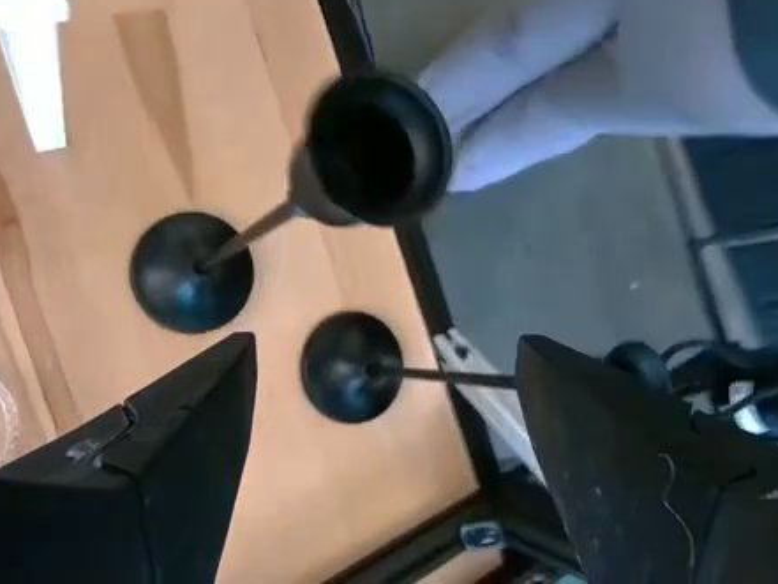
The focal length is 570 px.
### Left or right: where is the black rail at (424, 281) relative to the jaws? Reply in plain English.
The lateral correction needed for the black rail at (424, 281) is to the right.

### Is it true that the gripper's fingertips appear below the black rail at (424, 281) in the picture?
Yes.

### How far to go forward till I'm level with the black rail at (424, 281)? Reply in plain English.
The gripper's remaining advance to be level with the black rail at (424, 281) is 10.6 in.

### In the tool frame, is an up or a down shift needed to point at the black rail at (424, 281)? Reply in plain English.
In the tool frame, the vertical direction toward the black rail at (424, 281) is down.

